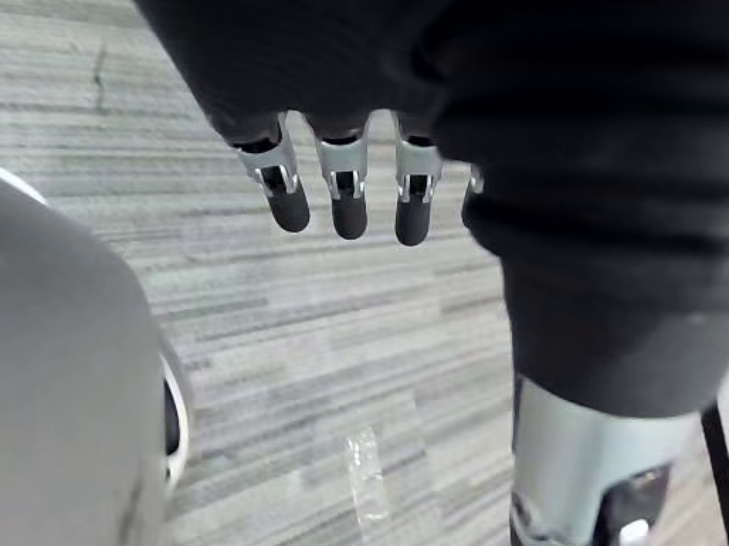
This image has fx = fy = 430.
- Can you tell if the spot at (463, 535) is closer to the camera than the spot at (389, 61)? Yes or no?
- no
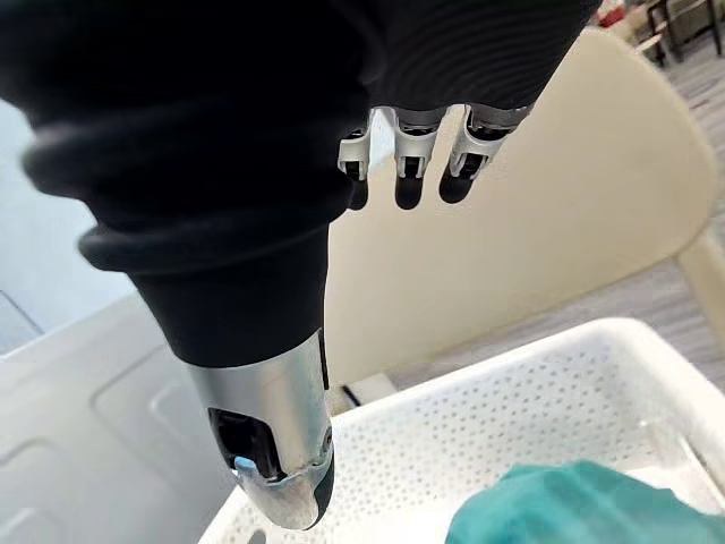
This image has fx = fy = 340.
- Can you tell if the spot at (521, 399) is closer to the camera than the spot at (247, 452)? Yes or no?
- no
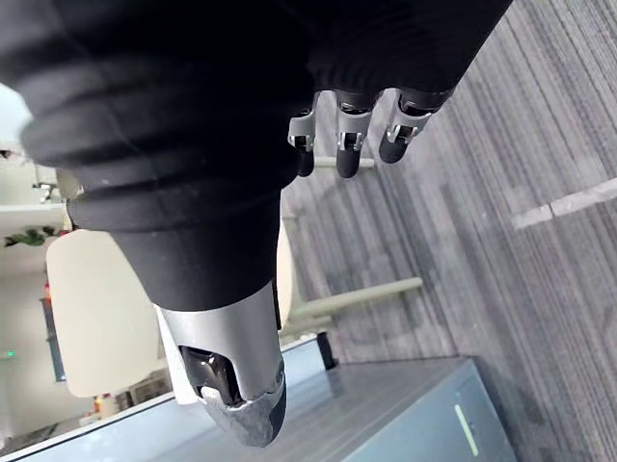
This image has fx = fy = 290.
- Can you tell if the spot at (425, 147) is closer to the camera than the spot at (358, 416)? Yes or no?
- no
